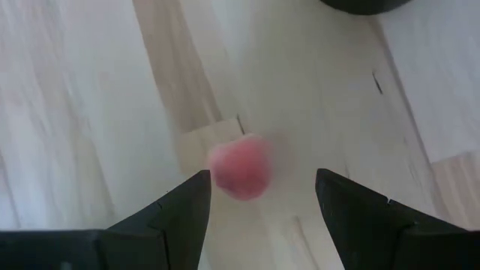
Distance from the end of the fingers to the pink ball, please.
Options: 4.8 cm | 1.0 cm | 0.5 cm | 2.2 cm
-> 2.2 cm
